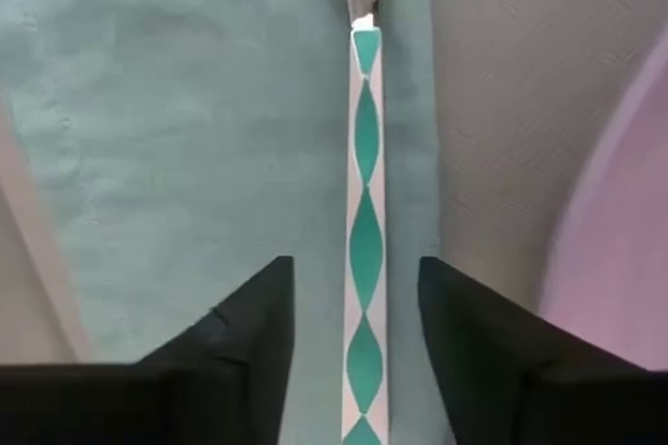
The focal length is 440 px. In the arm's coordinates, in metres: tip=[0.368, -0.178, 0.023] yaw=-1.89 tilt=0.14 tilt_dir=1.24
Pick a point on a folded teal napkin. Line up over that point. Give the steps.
Folded teal napkin: pixel (184, 131)
Where the gripper would land: (366, 255)
Offset right in the image ~ -0.053 m
Offset up in the image ~ 0.032 m
Image right, in the arm's axes = (cos(yaw), sin(yaw)) = (cos(-1.89), sin(-1.89)) = (-0.314, -0.949)
Image up, in the arm's axes = (-sin(yaw), cos(yaw)) = (0.949, -0.314)
Move = offset right * image right + offset up * image up = -0.053 * (-0.314, -0.949) + 0.032 * (0.949, -0.314) = (0.047, 0.040) m
Goal = tip + move = (0.368, -0.178) + (0.047, 0.040) = (0.415, -0.138) m
Distance to move = sqrt(0.047**2 + 0.040**2) = 0.062 m
Lined up to begin with (within 0.02 m)? 0.062 >= 0.02, so no
